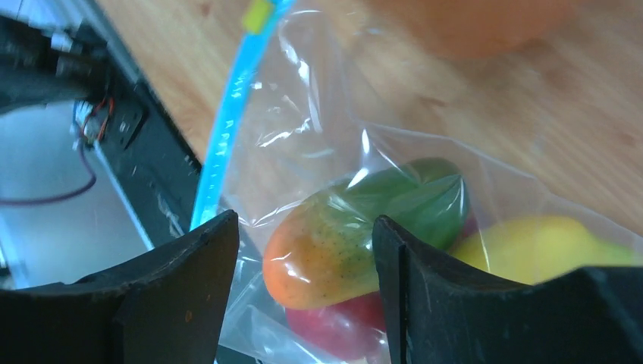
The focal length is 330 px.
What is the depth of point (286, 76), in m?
0.29
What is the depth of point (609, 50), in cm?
18.3
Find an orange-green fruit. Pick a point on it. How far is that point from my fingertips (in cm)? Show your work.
Where the fingertips would meet: pixel (305, 219), depth ≈ 14.9 cm
Orange-green fruit: pixel (320, 272), depth ≈ 16.2 cm
Forward = object depth − fingertip depth = 16.2 − 14.9 = 1.3 cm
Right of the fingertips ≈ 0.7 cm
Down from the fingertips ≈ 2.8 cm
Total distance = √(forward² + right² + down²) = √(1.3² + 0.7² + 2.8²) = 3.2 cm
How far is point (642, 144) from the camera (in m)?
0.18
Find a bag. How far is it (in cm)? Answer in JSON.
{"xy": [315, 166], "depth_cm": 28.1}
